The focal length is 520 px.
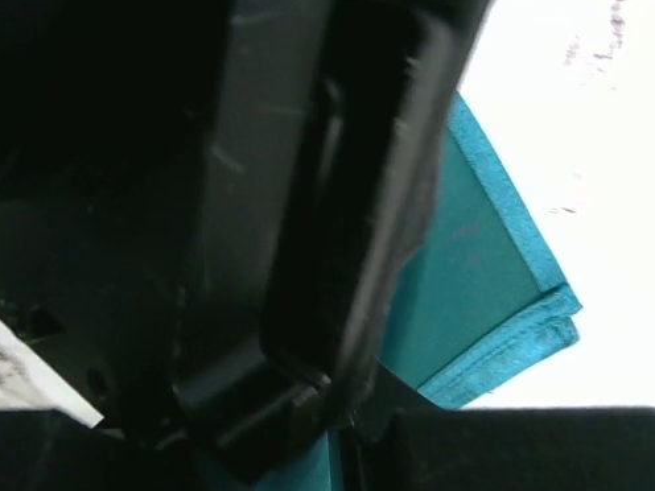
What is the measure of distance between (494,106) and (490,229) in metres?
0.037

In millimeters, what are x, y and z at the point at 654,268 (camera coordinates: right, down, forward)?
(106, 8, 170)

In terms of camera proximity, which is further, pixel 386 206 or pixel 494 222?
pixel 494 222

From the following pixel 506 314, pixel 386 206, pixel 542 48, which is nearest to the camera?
pixel 386 206

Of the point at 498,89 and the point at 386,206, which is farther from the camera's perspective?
the point at 498,89

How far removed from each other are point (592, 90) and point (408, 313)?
8.6 cm

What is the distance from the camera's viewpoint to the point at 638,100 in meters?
0.154

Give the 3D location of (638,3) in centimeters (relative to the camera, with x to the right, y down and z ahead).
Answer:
(8.7, -6.8, 14.6)

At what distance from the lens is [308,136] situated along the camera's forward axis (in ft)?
0.169

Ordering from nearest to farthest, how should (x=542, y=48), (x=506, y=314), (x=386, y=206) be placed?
(x=386, y=206), (x=542, y=48), (x=506, y=314)

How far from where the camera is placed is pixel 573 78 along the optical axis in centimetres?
15.0

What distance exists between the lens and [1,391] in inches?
6.54

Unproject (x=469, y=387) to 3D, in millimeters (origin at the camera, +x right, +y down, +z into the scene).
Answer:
(48, 48, 176)

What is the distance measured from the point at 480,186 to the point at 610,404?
0.315 ft

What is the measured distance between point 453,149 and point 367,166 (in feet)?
0.362

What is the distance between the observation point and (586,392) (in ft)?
0.597

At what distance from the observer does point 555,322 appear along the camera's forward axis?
171 mm

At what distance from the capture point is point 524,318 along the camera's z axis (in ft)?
0.556

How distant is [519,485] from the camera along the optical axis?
3.2 centimetres

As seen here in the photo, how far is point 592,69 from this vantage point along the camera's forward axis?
150 mm

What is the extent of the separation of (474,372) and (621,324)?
0.171 ft

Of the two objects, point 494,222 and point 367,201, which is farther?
point 494,222
